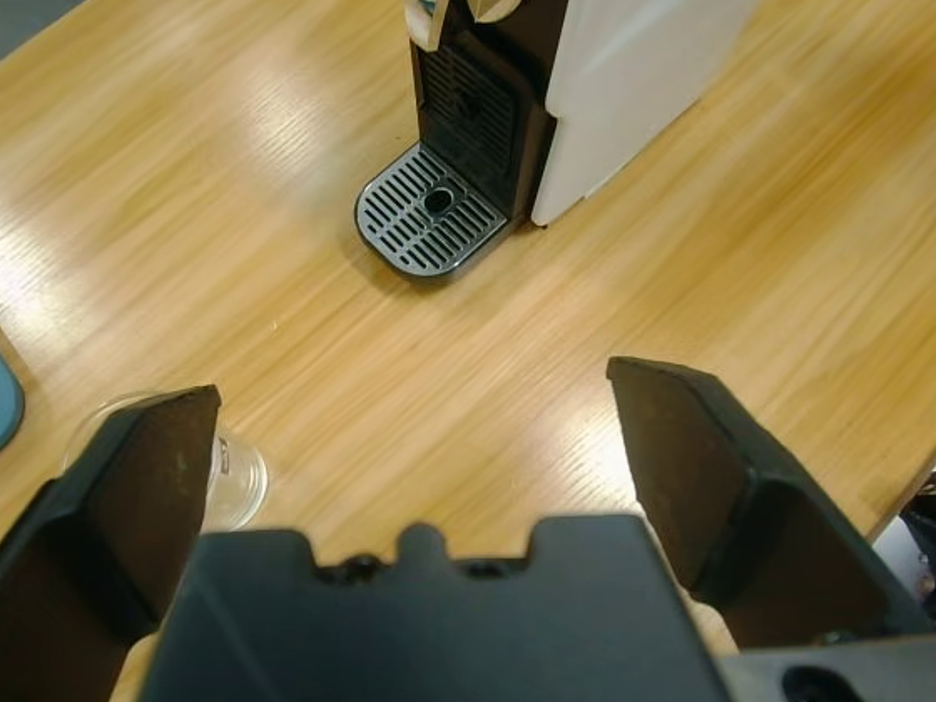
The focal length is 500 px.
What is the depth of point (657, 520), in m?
0.099
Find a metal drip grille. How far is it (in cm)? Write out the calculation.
Location: (423, 216)
Opposite edges: (381, 174), (465, 258)
Apparent size = sqrt((465 - 381)^2 + (258 - 174)^2) = 119 px
True size ≈ 8.0 cm
Distance = focal length * true size / apparent size = 500 * 8.0 / 119 = 33.6 cm
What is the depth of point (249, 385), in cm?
32.4
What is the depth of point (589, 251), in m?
0.336
